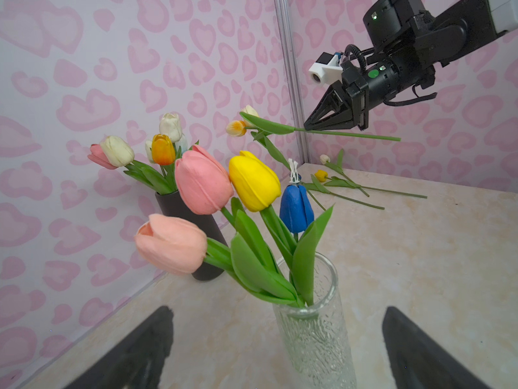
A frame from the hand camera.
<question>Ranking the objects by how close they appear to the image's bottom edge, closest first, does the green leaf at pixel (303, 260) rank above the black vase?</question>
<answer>Yes.</answer>
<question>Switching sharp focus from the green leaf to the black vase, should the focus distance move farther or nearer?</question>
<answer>Farther.</answer>
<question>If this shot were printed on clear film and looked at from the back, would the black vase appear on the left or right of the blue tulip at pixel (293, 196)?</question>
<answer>Right.</answer>
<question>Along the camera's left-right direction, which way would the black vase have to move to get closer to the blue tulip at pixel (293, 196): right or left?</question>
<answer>Right.</answer>
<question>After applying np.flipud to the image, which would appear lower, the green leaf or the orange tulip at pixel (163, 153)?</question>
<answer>The orange tulip.</answer>
